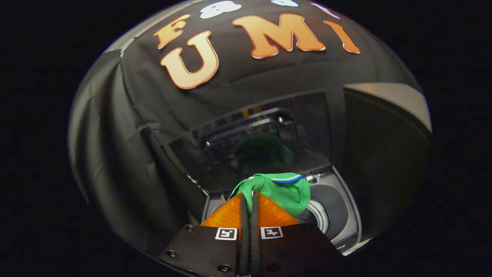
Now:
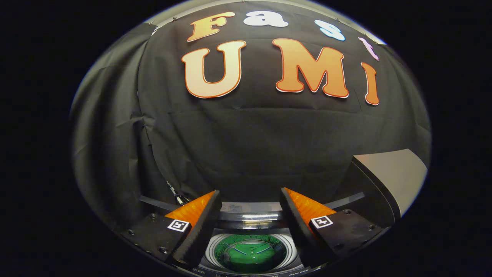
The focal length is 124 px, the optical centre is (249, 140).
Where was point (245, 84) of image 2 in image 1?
[224, 63]
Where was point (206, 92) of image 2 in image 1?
[194, 82]
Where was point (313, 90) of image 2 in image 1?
[289, 49]
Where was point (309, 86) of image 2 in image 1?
[283, 47]
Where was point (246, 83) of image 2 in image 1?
[225, 62]
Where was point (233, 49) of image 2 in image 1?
[201, 40]
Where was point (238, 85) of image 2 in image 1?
[219, 66]
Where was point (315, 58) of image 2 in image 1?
[277, 24]
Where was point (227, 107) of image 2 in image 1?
[217, 87]
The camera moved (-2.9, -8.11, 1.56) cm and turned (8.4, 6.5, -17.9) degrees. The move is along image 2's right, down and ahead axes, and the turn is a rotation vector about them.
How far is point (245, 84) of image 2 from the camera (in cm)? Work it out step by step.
Same point in image 1: (224, 63)
Lens distortion: too large to triangulate
Estimated depth ~ 46.9 cm
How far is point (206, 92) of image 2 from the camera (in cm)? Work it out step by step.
Same point in image 1: (194, 82)
Lens distortion: too large to triangulate
Estimated depth ~ 49.4 cm
